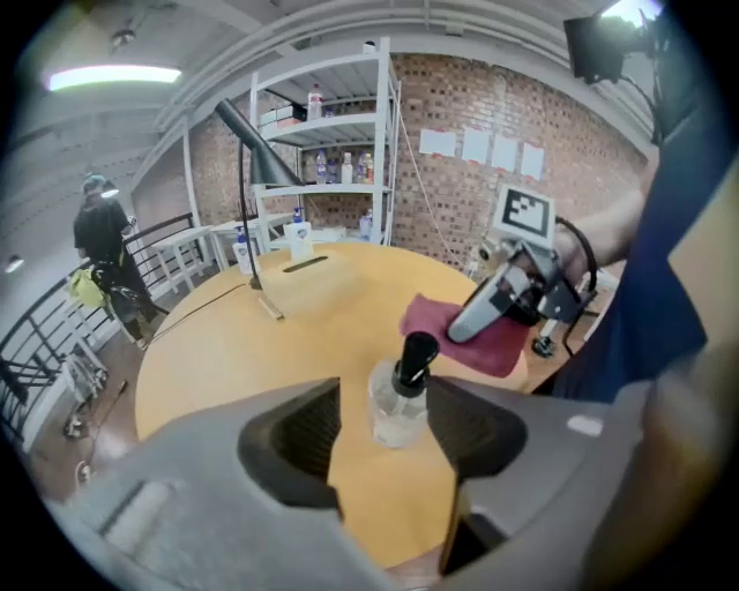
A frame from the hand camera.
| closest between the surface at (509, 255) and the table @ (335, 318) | the surface at (509, 255) |
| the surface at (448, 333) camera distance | 0.19 metres |
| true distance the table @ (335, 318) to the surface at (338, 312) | 0.02 metres |
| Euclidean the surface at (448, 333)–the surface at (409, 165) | 1.63 metres |
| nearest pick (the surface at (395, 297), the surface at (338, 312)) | the surface at (338, 312) |
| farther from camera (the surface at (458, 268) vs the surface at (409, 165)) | the surface at (458, 268) |
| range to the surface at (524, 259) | 0.15 metres |
